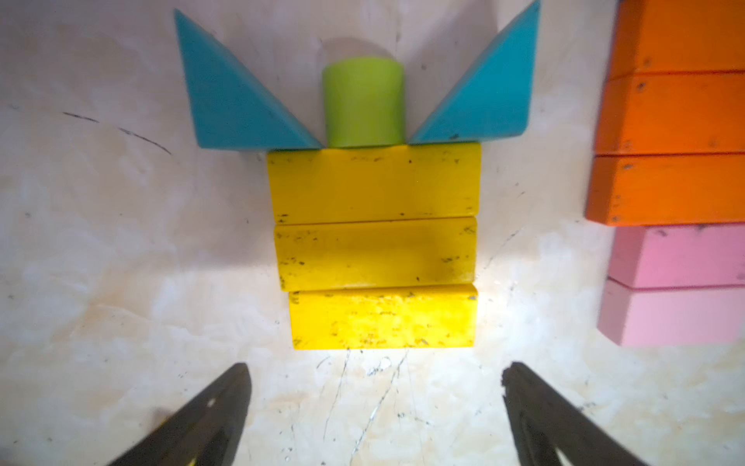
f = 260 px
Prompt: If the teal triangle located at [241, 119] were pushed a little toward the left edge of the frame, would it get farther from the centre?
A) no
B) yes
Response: B) yes

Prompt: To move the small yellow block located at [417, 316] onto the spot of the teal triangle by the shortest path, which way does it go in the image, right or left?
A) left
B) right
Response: A) left

